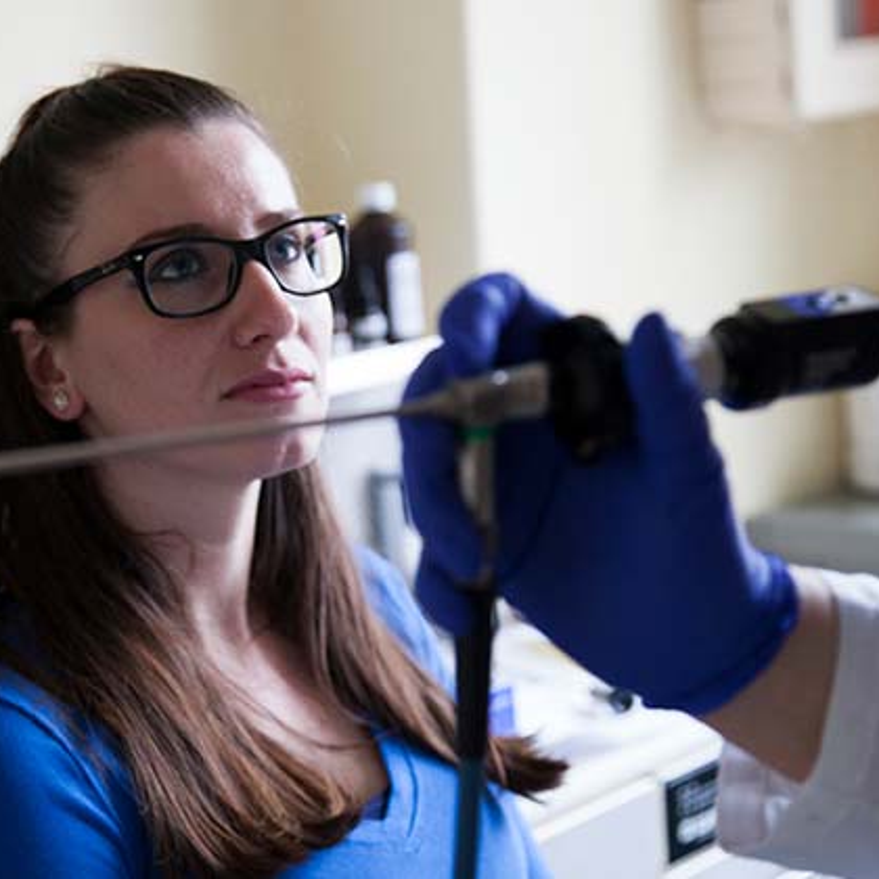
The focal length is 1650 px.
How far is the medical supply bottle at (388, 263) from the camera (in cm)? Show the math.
Edges: (373, 181), (386, 343)
Physical size ≈ 21.3 cm
Apparent size = √((386 − 373)² + (343 − 181)²) = 163 px
Depth = focal length × physical size / apparent size = 1650 × 21.3 / 163 = 215.6 cm
